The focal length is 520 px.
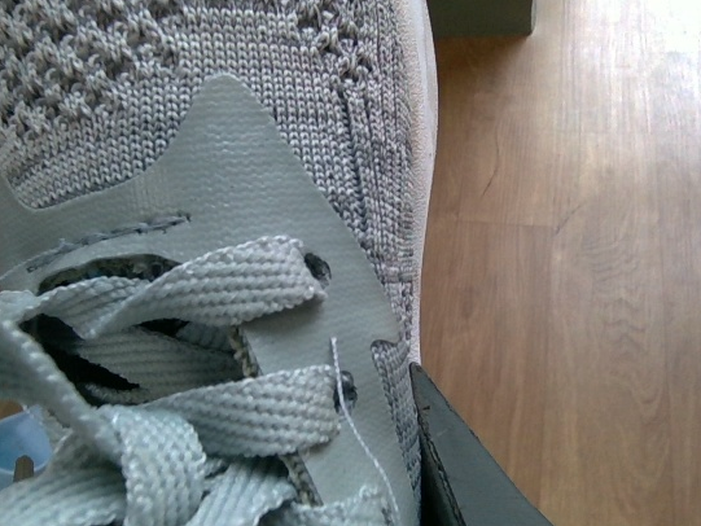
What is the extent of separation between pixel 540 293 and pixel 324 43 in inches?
19.13

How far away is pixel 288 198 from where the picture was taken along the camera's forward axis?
0.07 metres

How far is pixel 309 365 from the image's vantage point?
6.7 centimetres

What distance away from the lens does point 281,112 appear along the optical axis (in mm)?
74

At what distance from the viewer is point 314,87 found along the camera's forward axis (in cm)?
7.6

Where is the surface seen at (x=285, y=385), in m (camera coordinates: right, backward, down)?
(-0.008, -0.063, 0.015)

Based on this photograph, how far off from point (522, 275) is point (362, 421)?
495mm

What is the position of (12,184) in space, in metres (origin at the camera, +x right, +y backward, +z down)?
(-0.052, -0.079, -0.012)

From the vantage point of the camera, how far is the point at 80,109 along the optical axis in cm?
7.4

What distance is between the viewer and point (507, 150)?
595 mm

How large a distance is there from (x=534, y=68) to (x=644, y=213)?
0.23m

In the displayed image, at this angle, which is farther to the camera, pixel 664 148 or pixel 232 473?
pixel 664 148

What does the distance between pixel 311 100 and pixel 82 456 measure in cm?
5.6

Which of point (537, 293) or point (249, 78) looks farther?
point (537, 293)

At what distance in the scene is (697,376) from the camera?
0.46 metres

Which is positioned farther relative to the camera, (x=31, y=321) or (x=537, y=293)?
(x=537, y=293)

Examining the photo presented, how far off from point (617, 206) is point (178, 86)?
0.56 meters

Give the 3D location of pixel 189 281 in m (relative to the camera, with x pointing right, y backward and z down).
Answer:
(-0.020, -0.063, 0.002)

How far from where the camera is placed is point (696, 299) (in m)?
0.48

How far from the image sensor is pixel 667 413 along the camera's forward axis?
45.4 cm

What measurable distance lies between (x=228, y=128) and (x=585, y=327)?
0.50 m
